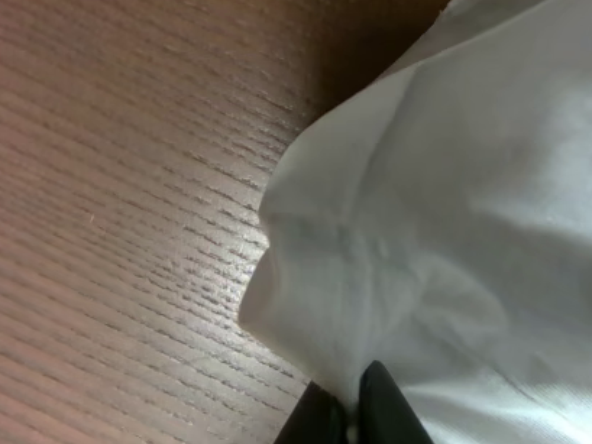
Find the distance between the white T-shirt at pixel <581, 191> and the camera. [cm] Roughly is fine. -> 10 centimetres from the camera.
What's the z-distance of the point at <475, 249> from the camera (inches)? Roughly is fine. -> The camera is 4 inches from the point at <475, 249>.
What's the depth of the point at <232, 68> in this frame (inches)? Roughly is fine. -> Its depth is about 5 inches.
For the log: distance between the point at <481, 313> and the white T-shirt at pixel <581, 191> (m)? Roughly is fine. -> I'd say 0.04 metres.
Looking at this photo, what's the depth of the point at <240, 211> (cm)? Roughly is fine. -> Estimated at 13 centimetres.
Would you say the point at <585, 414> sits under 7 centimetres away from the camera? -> No.
